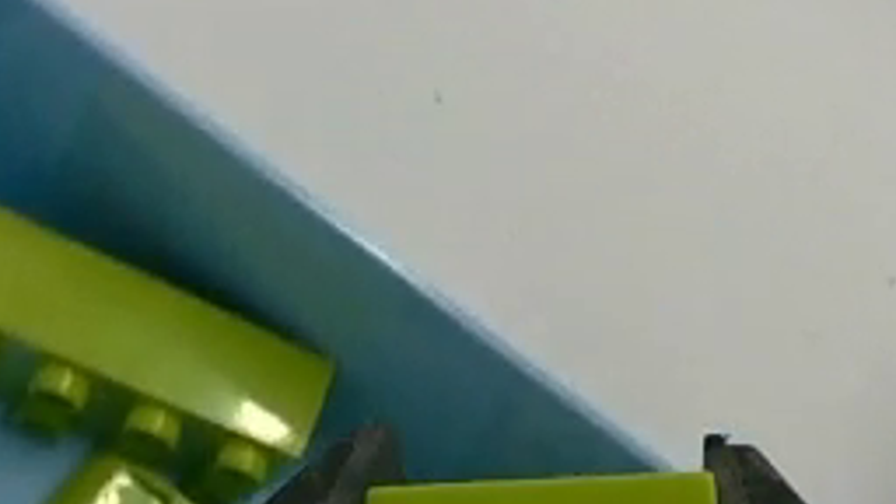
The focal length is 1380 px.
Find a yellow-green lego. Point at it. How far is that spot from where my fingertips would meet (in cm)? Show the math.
Where the fingertips would meet: at (552, 469), depth ~ 14.9 cm
Yellow-green lego: at (208, 400), depth ~ 22.5 cm
Ahead = object depth - fingertip depth = 22.5 - 14.9 = 7.6 cm
Right of the fingertips ~ -6.0 cm
Down from the fingertips ~ -0.2 cm
Straight-line distance = sqrt(ahead**2 + right**2 + down**2) = sqrt(7.6**2 + (-6.0)**2 + (-0.2)**2) = 9.7 cm
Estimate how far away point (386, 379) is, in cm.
23.5
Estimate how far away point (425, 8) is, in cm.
31.7
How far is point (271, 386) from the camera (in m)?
0.231
